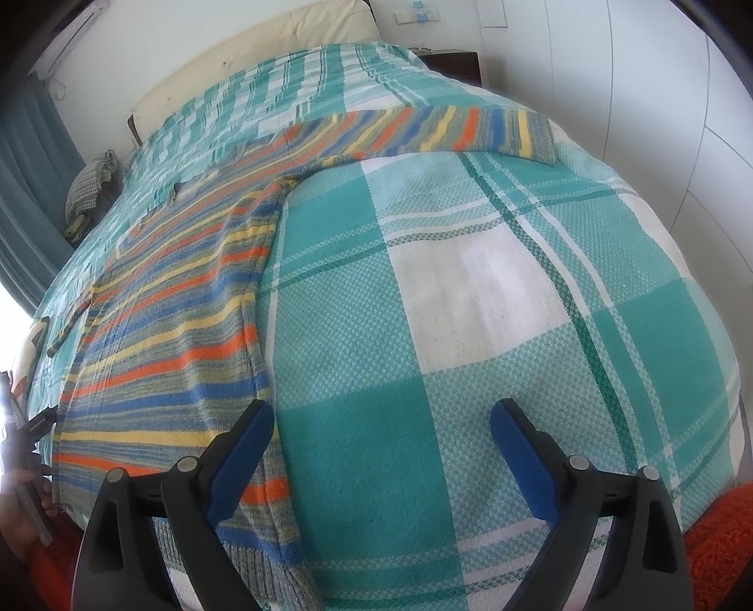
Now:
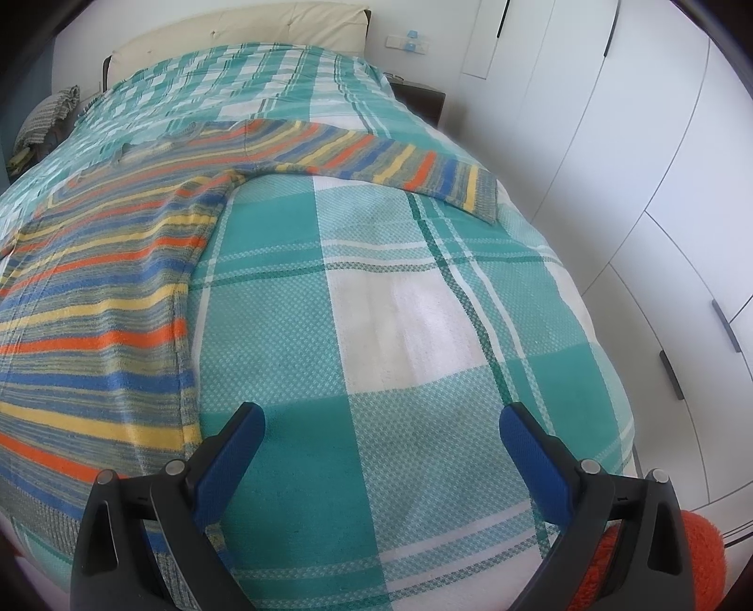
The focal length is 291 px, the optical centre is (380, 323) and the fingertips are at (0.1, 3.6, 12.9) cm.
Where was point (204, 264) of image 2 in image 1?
[270, 270]
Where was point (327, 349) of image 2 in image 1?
[397, 328]
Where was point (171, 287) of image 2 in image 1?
[238, 298]
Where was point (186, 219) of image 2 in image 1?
[245, 233]
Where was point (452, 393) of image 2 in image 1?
[534, 359]
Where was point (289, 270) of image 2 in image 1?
[351, 257]
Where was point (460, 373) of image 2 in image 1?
[540, 336]
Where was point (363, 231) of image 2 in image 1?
[419, 201]
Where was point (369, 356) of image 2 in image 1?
[440, 329]
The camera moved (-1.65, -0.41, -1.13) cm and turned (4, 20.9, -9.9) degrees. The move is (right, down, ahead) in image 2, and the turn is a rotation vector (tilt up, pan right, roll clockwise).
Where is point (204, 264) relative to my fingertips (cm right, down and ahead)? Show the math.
Match in image 1: (270, 270)
Lens distortion: too large to triangulate
Depth by eye ≈ 16.3 cm
Right of the camera ≈ -11.5 cm
Down from the camera ≈ -3.9 cm
From the fingertips = (right, down, depth) − fingertips = (-11.5, -3.9, 16.3) − (0.1, 3.6, 12.9) = (-11.6, -7.5, 3.4) cm
Would closing now pinch that exact spot? no
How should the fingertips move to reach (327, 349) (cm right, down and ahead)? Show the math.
Match in image 1: (397, 328)
Lens distortion: small
Corrected for the turn = (397, 328) rotated by (-4, -20.9, 9.9) degrees = (285, 343)
Disparity in x = 285 − 327 = -42 px
Pixels from centre = 285 − 380 = -95 px
Depth = (focal length × move right − pixels from centre × move ahead) ÷ disparity = (291 × (-1.65) − (-95) × (-1.13)) ÷ (-42) = (-480.15 − 107.35) ÷ (-42) = -587.5 ÷ (-42) = 14.0 cm
Right of the camera = (x − centre x) × depth ÷ focal length = (327 − 380) × 14.0 ÷ 291 = -2.5 cm
Down from the camera = (y − centre y) × depth ÷ focal length = (349 − 323) × 14.0 ÷ 291 = 1.3 cm
From the fingertips = (right, down, depth) − fingertips = (-2.5, 1.3, 14.0) − (0.1, 3.6, 12.9) = (-2.6, -2.3, 1.1) cm
Would closing now pinch that exact spot? no
